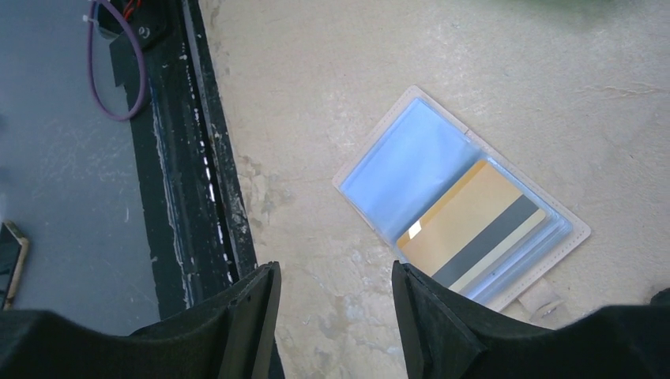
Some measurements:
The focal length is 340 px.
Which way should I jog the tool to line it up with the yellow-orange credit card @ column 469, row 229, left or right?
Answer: Right.
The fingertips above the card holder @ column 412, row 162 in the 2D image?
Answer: No.
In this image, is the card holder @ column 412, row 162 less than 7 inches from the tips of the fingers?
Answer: Yes.
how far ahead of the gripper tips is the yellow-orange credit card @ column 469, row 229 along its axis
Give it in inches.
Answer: 2.6 inches.
